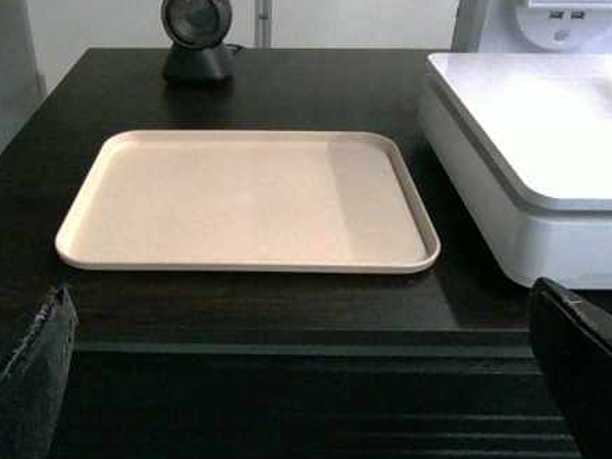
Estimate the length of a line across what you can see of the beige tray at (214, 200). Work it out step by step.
Real span ≈ 30.3 cm
Edge pixels: (76, 198), (422, 203)
Span in pixels = √((422 − 76)² + (203 − 198)²) = 346 px
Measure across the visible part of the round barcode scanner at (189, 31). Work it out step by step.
Real span ≈ 7.9 cm
Edge pixels: (168, 32), (228, 31)
Span in pixels = √((228 − 168)² + (32 − 31)²) = 60 px
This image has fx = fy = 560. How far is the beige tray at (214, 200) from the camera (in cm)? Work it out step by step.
Distance = focal length × real span / span in pixels = 560 × 30.3 / 346 = 49.0 cm
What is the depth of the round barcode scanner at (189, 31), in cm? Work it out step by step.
Distance = focal length × real span / span in pixels = 560 × 7.9 / 60 = 73.7 cm
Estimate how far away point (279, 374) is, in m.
0.386
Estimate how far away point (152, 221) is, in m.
0.486
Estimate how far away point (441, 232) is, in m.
0.467
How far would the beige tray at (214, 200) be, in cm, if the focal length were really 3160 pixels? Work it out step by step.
Distance = focal length × real span / span in pixels = 3160 × 30.3 / 346 = 276.7 cm
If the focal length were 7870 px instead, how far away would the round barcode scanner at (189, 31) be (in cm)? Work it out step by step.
Distance = focal length × real span / span in pixels = 7870 × 7.9 / 60 = 1036.2 cm
